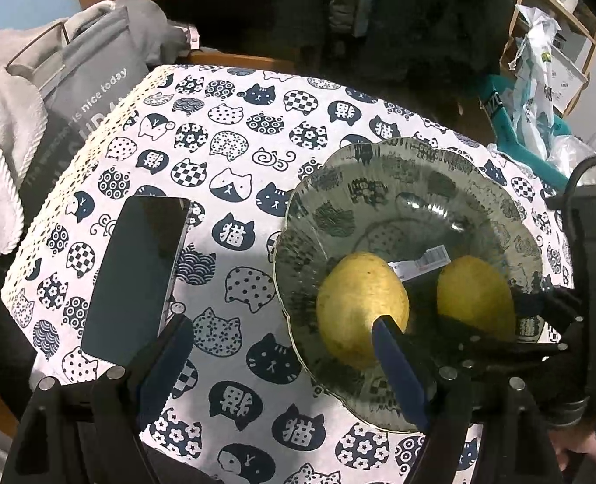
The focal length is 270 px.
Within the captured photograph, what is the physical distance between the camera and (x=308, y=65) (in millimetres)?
551

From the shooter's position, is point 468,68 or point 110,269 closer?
point 110,269

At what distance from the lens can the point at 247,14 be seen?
0.551 m

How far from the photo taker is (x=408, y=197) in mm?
259

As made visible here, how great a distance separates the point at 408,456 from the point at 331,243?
195 millimetres

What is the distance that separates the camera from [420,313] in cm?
21.0

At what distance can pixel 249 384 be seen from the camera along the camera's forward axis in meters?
0.172

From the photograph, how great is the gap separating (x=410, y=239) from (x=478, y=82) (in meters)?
0.472

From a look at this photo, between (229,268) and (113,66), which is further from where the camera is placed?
(113,66)

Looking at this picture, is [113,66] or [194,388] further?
[113,66]

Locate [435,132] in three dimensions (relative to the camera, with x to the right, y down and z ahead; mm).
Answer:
(168, -132, 276)

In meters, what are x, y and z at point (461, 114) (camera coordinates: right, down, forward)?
(0.407, -0.312, 0.519)

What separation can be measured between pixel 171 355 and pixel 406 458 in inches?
7.38

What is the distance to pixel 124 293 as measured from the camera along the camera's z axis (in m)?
0.186

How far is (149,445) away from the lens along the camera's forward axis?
133 millimetres

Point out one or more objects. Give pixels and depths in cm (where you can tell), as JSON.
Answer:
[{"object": "grey bag", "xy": [77, 81], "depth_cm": 22.0}, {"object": "larger pear", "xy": [475, 296], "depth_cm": 16.0}, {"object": "black phone", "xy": [138, 274], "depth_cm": 19.6}, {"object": "glass plate", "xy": [392, 177]}, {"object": "smaller pear", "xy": [362, 309], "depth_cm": 14.8}, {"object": "teal bin", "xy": [515, 138]}]

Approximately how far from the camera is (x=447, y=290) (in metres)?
0.178

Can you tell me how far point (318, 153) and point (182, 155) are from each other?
146mm
